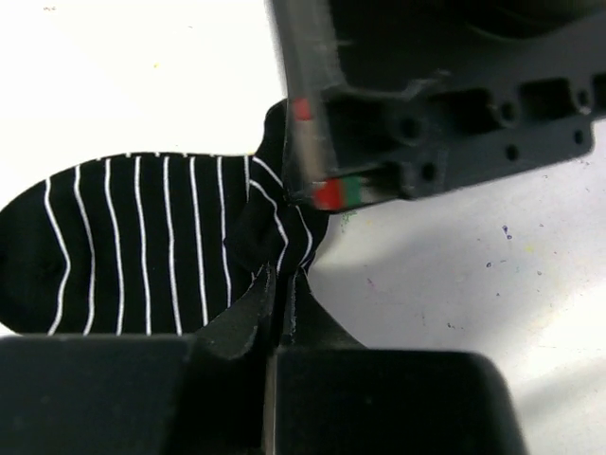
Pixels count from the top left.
Prompt: tcp to the black argyle sock seen at (115, 246) along the approach axis, how far
Give it in centimetres.
Response: Roughly 1.3 cm.

Prompt: In which direction and by how much should the end effector translate sideways to align with the black argyle sock seen at (115, 246)? Give it in centimetres.
Response: 7.5 cm to the left.

